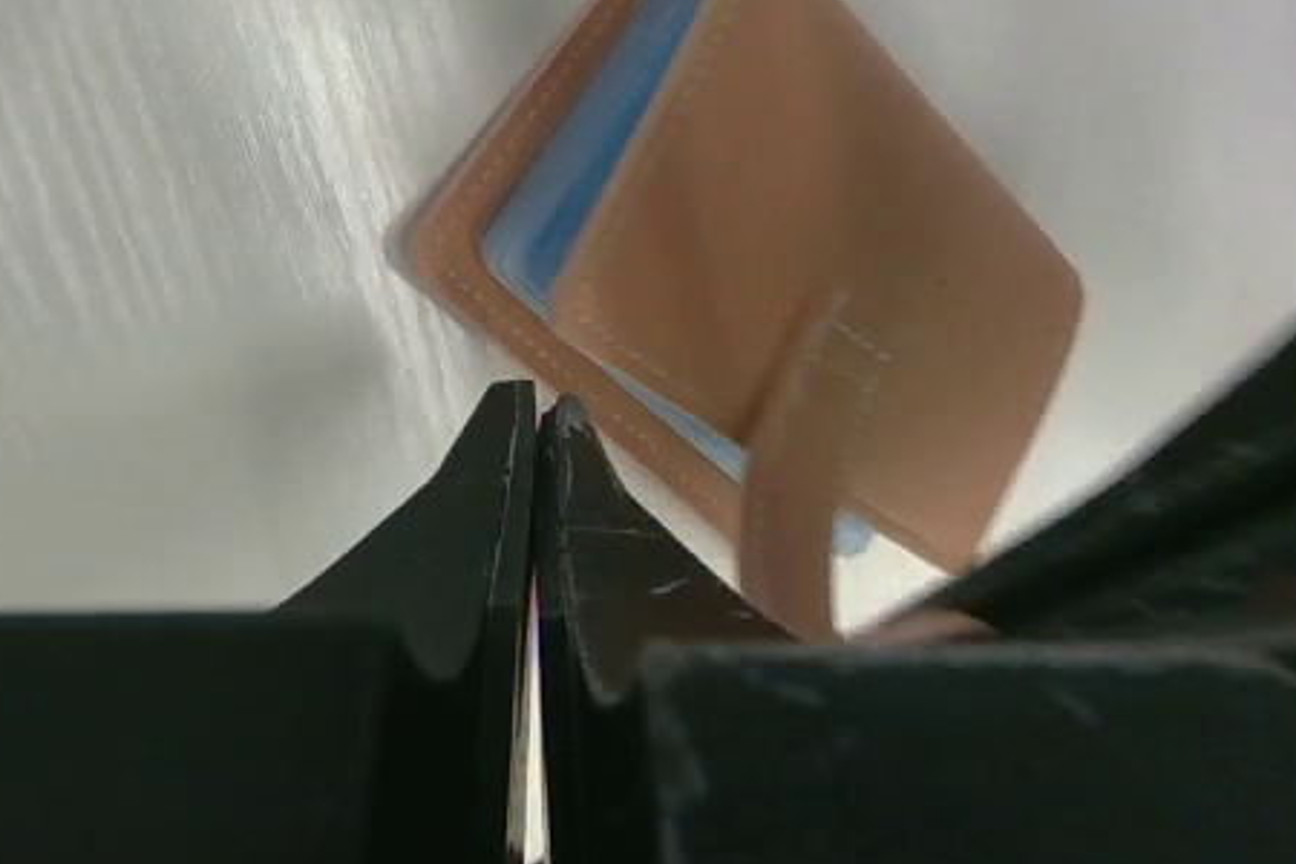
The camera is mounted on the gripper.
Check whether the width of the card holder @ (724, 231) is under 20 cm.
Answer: yes
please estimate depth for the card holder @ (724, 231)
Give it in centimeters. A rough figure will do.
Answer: about 17 cm
